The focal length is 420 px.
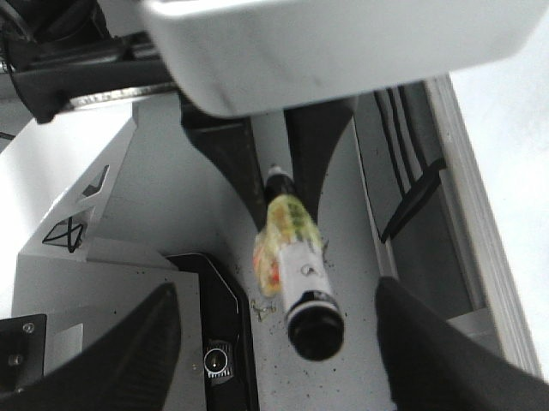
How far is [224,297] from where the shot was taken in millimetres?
962

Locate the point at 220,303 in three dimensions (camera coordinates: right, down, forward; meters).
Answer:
(-0.129, 0.242, 0.949)

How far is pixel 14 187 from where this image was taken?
1.577ft

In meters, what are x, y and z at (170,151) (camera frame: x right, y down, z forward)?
(-0.330, -0.137, 1.289)

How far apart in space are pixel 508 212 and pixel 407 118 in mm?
230

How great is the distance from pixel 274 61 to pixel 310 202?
0.12 meters

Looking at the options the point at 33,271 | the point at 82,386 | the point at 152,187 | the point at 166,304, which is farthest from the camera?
the point at 152,187

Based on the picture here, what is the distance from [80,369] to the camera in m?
0.07

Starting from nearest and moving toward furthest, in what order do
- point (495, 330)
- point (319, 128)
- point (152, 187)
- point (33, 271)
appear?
1. point (319, 128)
2. point (495, 330)
3. point (33, 271)
4. point (152, 187)

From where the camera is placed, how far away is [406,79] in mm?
70

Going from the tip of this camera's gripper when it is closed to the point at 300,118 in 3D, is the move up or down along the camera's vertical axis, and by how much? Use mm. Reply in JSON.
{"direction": "up", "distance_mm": 59}

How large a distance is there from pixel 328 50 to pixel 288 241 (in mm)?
82

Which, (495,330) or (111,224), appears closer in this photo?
(495,330)

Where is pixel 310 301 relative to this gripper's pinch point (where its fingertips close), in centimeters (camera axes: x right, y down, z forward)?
(0.8, -0.5, -1.1)

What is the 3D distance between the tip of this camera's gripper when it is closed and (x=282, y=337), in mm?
985

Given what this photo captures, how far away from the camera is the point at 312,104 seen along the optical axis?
14.1 centimetres

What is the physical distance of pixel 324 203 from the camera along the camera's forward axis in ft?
3.90

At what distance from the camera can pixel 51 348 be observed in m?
0.36

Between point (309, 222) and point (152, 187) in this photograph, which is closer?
point (309, 222)

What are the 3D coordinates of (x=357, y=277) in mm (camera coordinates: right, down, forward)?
(207, 212, 1095)

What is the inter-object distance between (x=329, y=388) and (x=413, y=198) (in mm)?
660

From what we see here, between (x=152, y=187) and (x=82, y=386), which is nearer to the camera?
(x=82, y=386)

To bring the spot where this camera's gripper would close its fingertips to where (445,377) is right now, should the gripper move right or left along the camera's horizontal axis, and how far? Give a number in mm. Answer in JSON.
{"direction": "right", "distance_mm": 27}

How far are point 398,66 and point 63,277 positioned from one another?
0.55 meters

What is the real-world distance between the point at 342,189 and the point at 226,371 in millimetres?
586

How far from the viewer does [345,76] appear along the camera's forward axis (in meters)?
0.07

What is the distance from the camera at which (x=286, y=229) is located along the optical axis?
14.2cm
